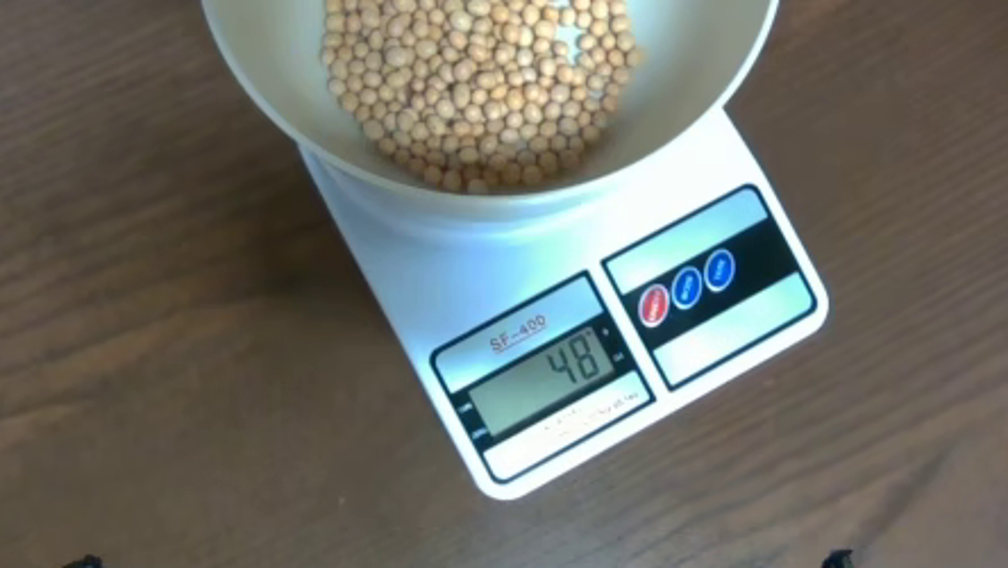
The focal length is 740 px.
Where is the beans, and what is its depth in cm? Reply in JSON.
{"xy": [473, 60], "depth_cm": 25.8}
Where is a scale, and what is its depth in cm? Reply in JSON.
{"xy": [630, 335], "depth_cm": 27.5}
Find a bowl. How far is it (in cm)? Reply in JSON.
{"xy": [257, 60], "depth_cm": 21.7}
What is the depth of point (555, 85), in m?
0.261
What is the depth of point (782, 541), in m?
0.278
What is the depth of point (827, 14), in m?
0.313
